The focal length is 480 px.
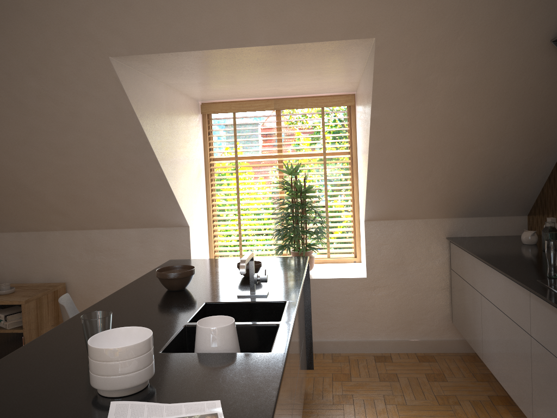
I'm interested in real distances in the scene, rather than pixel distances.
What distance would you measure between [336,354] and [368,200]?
1310 mm

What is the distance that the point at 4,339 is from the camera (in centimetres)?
363

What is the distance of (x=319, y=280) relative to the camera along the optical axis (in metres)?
3.96

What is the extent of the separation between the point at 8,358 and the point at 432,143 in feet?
8.49

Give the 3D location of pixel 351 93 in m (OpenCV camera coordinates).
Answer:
(0.67, -0.87, 4.42)

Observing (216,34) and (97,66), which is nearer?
(216,34)

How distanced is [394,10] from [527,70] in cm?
87

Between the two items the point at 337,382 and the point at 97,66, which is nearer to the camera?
the point at 97,66

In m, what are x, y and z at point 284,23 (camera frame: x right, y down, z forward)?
(0.03, -0.84, 2.46)

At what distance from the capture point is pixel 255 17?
8.00 feet

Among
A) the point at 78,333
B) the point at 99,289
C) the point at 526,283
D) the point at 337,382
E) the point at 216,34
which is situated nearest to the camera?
the point at 78,333

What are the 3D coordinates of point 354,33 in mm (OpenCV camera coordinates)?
(396, -802, 2495)

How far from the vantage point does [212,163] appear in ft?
14.9

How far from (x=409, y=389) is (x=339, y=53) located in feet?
7.42

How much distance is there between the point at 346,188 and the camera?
4440mm

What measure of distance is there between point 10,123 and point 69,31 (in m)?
0.95

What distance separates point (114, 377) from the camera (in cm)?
132

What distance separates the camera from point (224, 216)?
15.1ft

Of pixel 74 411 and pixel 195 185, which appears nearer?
pixel 74 411

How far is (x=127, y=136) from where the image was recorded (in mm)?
3184

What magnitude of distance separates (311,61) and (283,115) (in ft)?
4.81

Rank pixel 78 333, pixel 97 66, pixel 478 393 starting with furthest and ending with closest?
1. pixel 478 393
2. pixel 97 66
3. pixel 78 333

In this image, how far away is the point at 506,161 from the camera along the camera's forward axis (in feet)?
10.7
